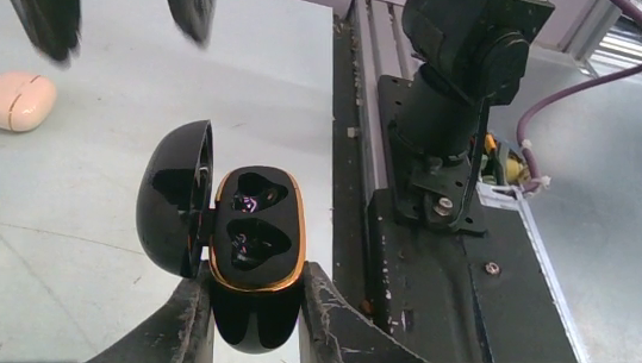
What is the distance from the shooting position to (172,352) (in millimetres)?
80

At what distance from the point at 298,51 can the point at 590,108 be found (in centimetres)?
33.4

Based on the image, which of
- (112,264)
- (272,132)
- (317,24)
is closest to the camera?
(112,264)

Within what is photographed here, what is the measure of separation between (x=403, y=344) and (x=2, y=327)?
0.21 metres

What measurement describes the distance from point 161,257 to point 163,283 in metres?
0.18

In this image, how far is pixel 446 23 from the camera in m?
0.35

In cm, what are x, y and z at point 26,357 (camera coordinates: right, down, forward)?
(-14.1, 8.5, 22.8)

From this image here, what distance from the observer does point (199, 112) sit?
0.41 meters

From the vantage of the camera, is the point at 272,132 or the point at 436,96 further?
the point at 272,132

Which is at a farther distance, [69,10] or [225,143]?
[225,143]

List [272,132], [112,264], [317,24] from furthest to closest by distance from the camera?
[317,24]
[272,132]
[112,264]

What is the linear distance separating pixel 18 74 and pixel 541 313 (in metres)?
0.39

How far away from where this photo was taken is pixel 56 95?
1.178ft

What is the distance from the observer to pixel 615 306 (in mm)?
369

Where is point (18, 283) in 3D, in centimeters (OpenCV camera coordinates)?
(-16.1, 5.4, 25.5)

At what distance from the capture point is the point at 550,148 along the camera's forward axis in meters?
0.51

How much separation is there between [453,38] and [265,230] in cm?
26.2

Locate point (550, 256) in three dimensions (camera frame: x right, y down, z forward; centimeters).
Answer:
(16.8, 5.6, 39.1)

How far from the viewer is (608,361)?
1.080 ft

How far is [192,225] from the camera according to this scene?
0.11m

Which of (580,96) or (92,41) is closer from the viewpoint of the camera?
(92,41)

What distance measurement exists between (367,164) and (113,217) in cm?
20.6

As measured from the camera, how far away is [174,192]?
112mm
